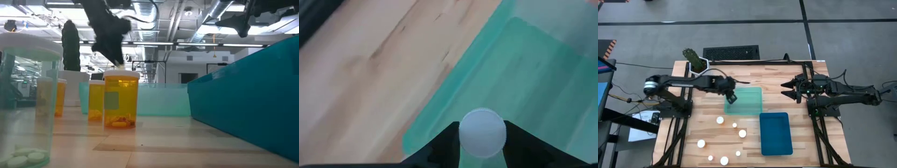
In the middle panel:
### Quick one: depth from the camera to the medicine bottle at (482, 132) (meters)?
Its depth is about 0.091 m.

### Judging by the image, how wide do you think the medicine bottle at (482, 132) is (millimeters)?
About 24 mm, judging by the image.

